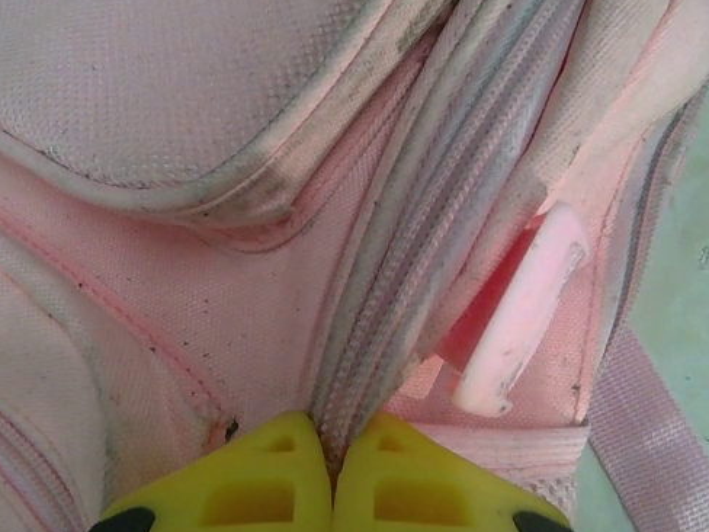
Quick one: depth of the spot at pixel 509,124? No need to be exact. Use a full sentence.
The camera sees the spot at pixel 509,124 at a depth of 8 centimetres.
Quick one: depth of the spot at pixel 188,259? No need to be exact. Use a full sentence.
The camera sees the spot at pixel 188,259 at a depth of 12 centimetres.
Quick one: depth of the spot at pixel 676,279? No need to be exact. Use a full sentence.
The camera sees the spot at pixel 676,279 at a depth of 17 centimetres.
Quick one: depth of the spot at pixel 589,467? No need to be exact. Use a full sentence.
The camera sees the spot at pixel 589,467 at a depth of 16 centimetres.
